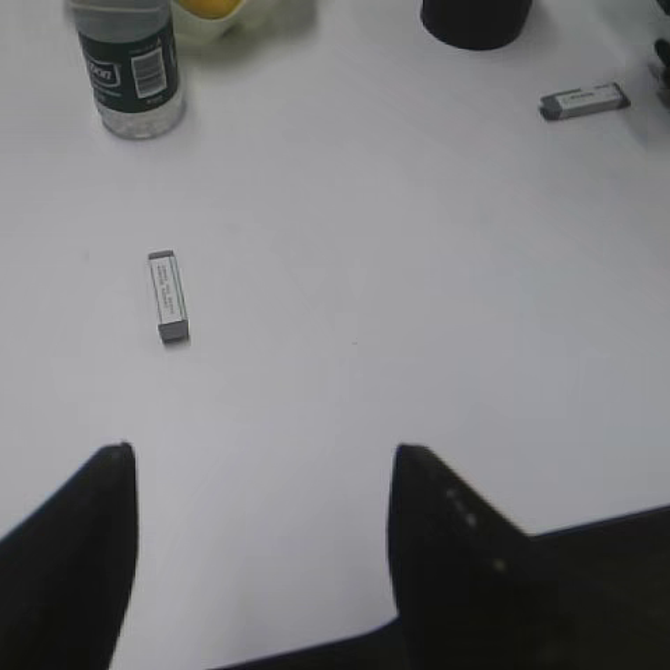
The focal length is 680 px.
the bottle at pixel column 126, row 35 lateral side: left
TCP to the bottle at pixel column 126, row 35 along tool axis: 0.317 m
